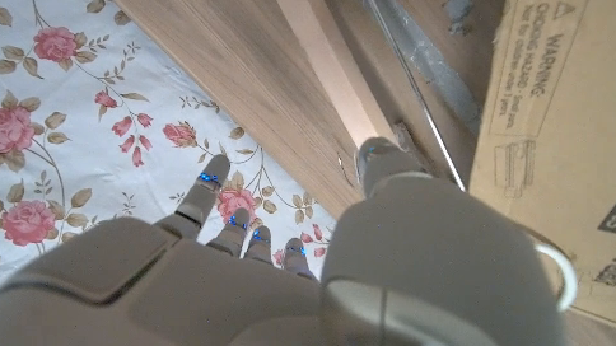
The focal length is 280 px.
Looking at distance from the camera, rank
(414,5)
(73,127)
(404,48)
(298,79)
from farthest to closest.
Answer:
(73,127)
(298,79)
(404,48)
(414,5)

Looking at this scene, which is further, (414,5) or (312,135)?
(312,135)

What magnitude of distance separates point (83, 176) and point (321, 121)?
0.969 feet

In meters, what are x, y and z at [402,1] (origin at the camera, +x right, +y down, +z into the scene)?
(0.057, -0.097, 0.193)

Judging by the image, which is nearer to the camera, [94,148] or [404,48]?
[404,48]

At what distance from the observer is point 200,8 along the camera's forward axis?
287mm

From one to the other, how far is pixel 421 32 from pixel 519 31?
0.084 metres

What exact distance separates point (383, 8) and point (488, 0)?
0.057 m

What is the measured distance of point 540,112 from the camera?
13.4cm

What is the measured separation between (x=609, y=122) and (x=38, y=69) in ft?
1.649

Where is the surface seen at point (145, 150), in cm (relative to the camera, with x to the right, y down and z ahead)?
(-21.9, -2.7, 36.0)

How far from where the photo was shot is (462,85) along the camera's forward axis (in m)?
0.209

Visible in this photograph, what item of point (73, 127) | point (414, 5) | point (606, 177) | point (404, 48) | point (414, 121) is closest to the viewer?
point (606, 177)

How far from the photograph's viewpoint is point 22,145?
0.990 ft

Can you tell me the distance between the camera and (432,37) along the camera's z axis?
7.79 inches

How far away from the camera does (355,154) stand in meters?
0.317

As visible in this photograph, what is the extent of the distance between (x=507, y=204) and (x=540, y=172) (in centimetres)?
2.8

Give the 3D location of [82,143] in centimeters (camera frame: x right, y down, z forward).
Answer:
(-28.4, -3.5, 32.9)

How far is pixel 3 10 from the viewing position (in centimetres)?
32.5

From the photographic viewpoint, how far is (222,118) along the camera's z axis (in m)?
0.416

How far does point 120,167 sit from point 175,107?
0.106 m

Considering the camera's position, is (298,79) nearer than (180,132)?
Yes

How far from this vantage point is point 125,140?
35.2cm
